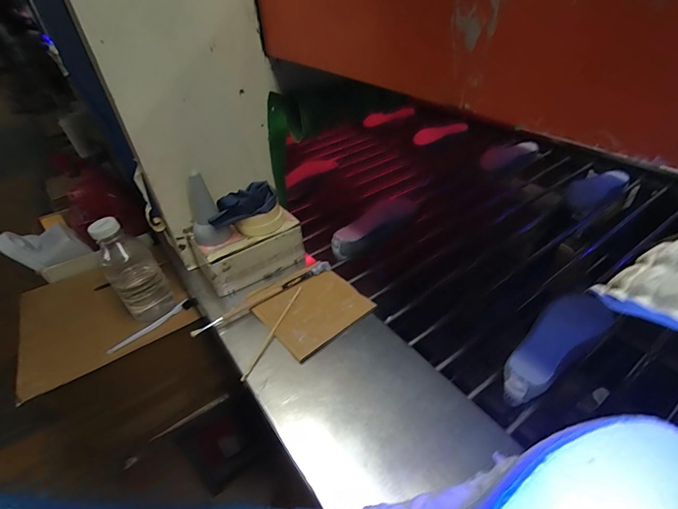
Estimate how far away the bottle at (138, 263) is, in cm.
74.2
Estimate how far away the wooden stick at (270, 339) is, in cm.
61.6
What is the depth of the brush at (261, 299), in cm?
66.8
